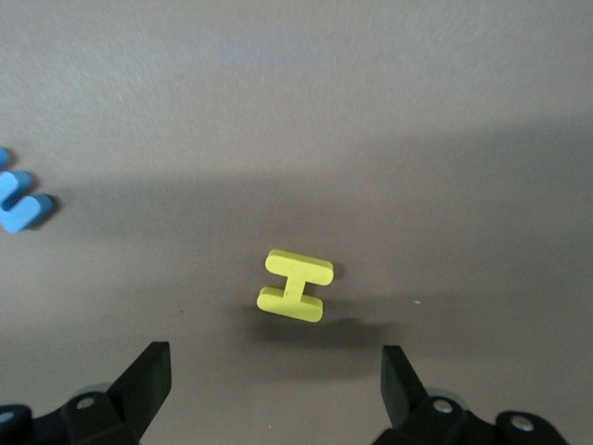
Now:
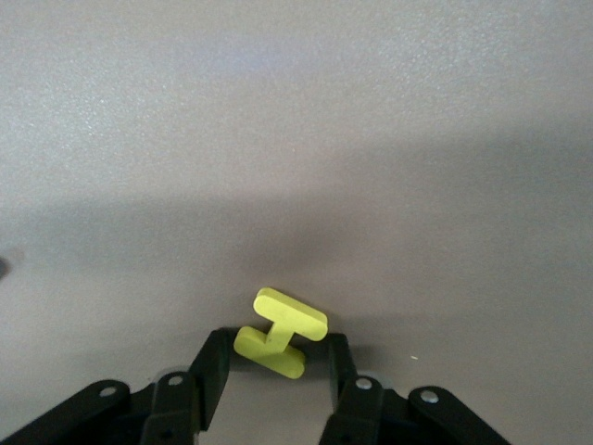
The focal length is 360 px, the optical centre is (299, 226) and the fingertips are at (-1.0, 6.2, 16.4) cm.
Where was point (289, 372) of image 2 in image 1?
[309, 317]
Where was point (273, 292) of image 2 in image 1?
[283, 252]
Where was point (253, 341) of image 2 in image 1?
[273, 298]
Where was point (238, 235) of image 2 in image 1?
[248, 207]
